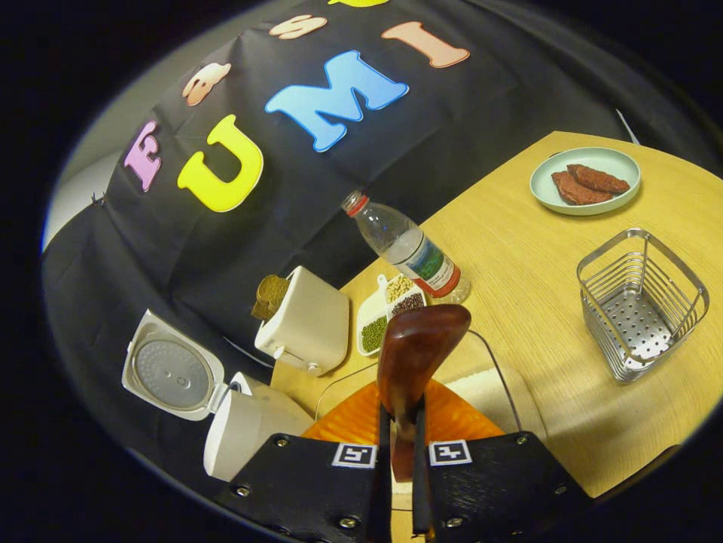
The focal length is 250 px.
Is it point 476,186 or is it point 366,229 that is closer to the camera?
point 366,229

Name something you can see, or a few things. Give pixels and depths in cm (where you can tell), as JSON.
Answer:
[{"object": "wooden spoon", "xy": [414, 355], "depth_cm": 7.8}, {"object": "rice cooker", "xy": [248, 426], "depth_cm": 24.1}, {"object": "metal chopstick holder", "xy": [639, 306]}, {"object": "table", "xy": [534, 249], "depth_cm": 29.3}]

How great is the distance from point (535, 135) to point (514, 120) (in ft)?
0.309

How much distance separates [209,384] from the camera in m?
0.408

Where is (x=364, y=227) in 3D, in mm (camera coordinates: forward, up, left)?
(283, 59, -2)

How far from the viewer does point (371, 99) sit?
540 mm

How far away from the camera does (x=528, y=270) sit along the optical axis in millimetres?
281

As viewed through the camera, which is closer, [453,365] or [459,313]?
[459,313]

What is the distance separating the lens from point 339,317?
1.707 ft

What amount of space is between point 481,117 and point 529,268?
0.596m

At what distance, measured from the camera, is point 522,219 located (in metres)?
0.350

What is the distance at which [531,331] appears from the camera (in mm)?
223

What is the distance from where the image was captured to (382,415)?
0.307 feet

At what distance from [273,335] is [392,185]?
1.851ft

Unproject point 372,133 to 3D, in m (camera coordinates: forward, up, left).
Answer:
(0.601, 0.455, -0.015)

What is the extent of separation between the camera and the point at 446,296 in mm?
330

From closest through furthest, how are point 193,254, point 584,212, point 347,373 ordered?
point 584,212
point 347,373
point 193,254

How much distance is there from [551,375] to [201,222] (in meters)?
1.022
